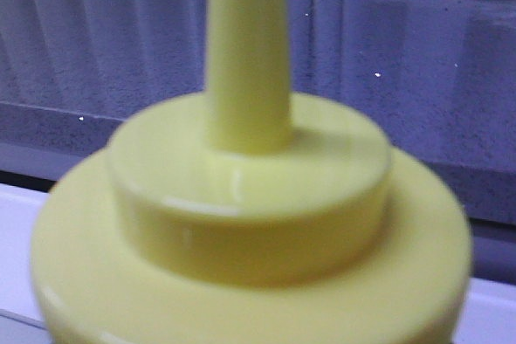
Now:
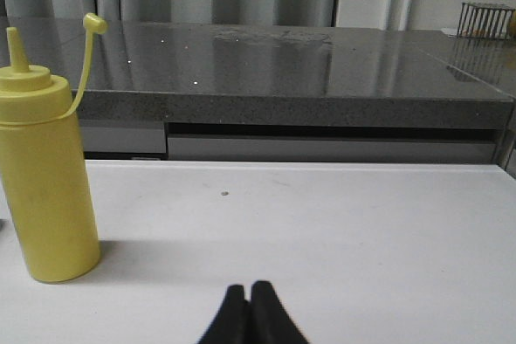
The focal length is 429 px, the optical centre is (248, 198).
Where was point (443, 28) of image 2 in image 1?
out of view
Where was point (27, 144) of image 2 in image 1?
out of view
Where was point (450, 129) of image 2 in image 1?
out of view
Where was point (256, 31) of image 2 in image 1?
out of view
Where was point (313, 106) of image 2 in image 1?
out of view
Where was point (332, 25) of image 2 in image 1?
out of view
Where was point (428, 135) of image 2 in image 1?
out of view
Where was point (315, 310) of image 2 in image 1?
out of view
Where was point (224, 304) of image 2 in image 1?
on the gripper
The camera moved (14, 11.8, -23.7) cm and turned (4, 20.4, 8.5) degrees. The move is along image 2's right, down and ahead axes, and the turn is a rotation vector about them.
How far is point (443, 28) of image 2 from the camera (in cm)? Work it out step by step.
Same point in image 1: out of view, so can't triangulate
Estimated depth ≈ 113.1 cm
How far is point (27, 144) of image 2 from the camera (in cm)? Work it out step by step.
Same point in image 1: out of view, so can't triangulate
Estimated depth ≈ 31.2 cm
